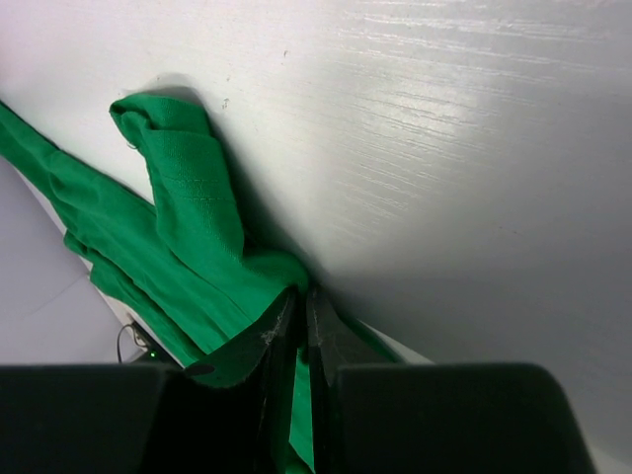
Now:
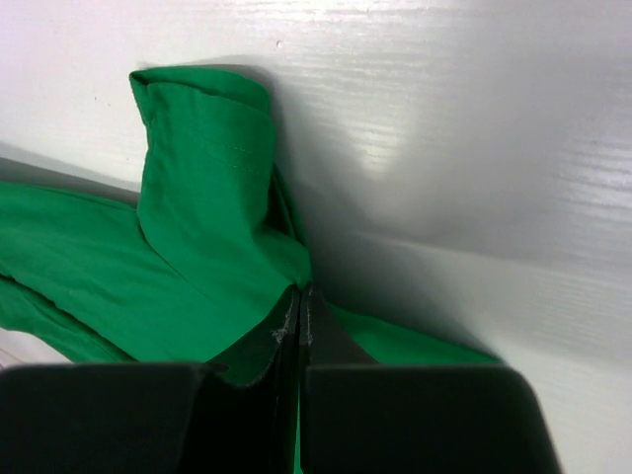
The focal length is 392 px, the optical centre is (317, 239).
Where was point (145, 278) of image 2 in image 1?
[178, 277]
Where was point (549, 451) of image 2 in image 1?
on the gripper
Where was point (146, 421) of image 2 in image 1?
on the gripper
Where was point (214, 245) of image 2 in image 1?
[225, 275]
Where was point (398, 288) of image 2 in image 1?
hidden
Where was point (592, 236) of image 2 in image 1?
out of view
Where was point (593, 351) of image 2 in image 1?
out of view
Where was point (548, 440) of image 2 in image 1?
on the gripper
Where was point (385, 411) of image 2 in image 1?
on the gripper
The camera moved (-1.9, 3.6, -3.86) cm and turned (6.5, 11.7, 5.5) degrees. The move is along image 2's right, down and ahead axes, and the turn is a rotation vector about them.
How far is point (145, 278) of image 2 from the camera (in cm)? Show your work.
Same point in image 1: (178, 277)
Lens distortion: small
Without the rotation = (178, 277) rotated by (-6.5, -11.7, -5.5) degrees = (83, 348)
Parallax in y = 348 - 278 = 70 px
Pixels from centre = 348 - 239 = 109 px
Depth = (focal length * move down - pixels from centre * move ahead) / parallax = (392 * 3.6 - 109 * (-3.86)) / 70 = (1411.2 - (-420.74)) / 70 = 1831.94 / 70 = 26.2 cm
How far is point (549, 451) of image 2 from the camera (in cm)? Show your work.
Same point in image 1: it moves with the camera, so can't triangulate
Depth by eye ~ 3.0 cm
